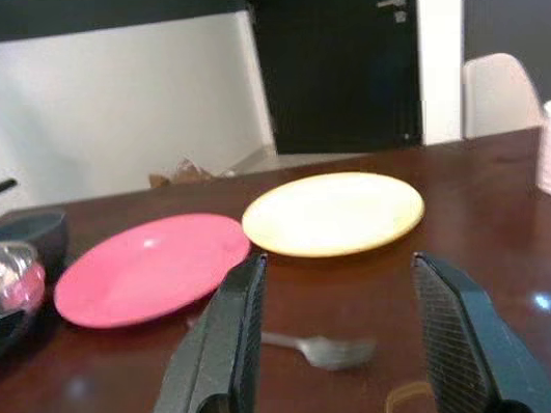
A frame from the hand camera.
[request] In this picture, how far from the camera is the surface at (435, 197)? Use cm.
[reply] Roughly 51 cm.
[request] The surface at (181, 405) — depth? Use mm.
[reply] Looks like 64 mm.
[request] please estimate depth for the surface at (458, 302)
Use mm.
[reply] Roughly 82 mm.
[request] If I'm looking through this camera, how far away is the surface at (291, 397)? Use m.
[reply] The depth is 0.27 m.
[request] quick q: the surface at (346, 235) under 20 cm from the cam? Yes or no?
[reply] No.
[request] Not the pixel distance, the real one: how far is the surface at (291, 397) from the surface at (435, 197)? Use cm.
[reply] Roughly 33 cm in a straight line.
